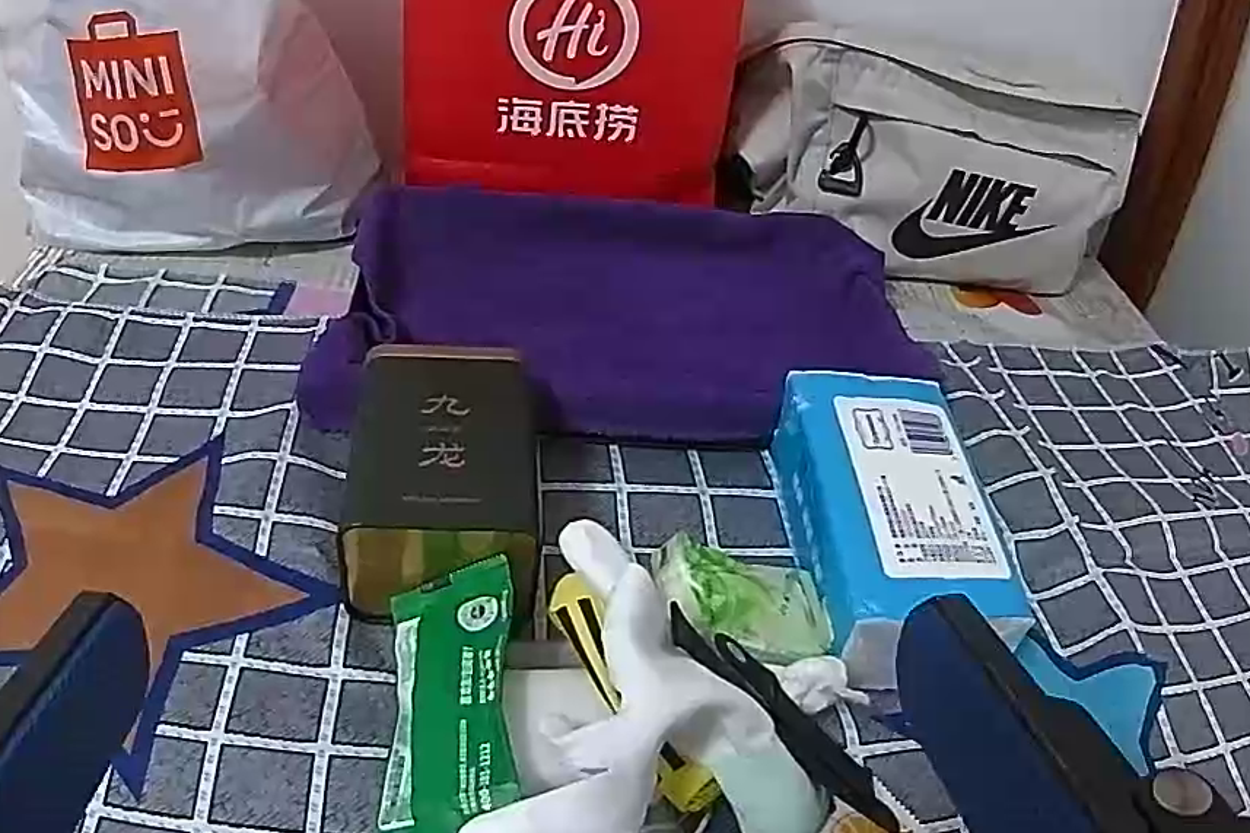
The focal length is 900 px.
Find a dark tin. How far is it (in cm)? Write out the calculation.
Pixel: (441, 471)
Opposite edges: (344, 481), (538, 486)
Apparent span = sqrt((538 - 344)^2 + (486 - 481)^2) = 194 px
Real span: about 7.9 cm
Depth = focal length * real span / apparent span = 900 * 7.9 / 194 = 36.6 cm
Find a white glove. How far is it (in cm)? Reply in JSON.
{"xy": [614, 733], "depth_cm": 24.8}
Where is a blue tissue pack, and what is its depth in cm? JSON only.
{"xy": [899, 499], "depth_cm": 37.2}
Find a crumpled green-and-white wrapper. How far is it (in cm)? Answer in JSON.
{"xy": [737, 590], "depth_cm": 33.9}
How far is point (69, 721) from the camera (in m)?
0.08
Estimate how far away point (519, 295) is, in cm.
57.9
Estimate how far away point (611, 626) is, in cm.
27.7
